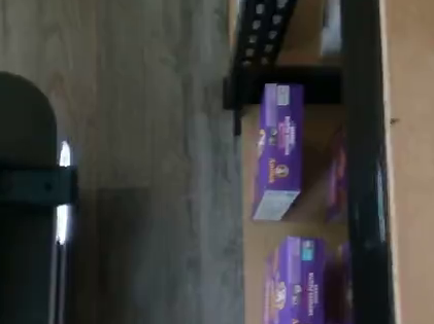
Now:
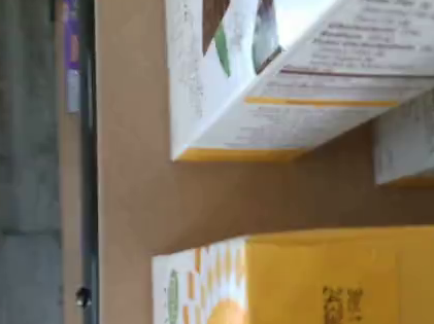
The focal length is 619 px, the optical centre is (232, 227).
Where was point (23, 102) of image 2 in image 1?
[209, 211]
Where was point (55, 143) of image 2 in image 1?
[236, 247]
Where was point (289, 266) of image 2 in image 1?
out of view
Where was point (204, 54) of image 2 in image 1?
out of view
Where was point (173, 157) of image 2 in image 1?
out of view
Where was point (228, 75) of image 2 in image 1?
out of view
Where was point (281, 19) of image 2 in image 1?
out of view
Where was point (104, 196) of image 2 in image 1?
out of view
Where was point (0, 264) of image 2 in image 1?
out of view
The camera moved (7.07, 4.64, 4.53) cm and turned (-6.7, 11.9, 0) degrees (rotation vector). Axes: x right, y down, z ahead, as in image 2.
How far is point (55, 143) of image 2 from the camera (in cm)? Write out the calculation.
Same point in image 1: (236, 247)
Lens distortion: small
Without the rotation = (236, 247) rotated by (6.7, -11.9, 0) degrees = (105, 174)
Shift in x = 105 - 55 = 50 px
Pixels from centre = 105 - 232 = -127 px
Depth = (focal length * move right - pixels from centre * move ahead) / shift = (619 * 7.07 - (-127) * 4.53) / 50 = (4376.33 - (-575.31)) / 50 = 4951.64 / 50 = 99.0 cm
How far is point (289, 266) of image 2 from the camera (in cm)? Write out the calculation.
Same point in image 1: out of view, so can't triangulate
Depth ≈ 12.7 cm
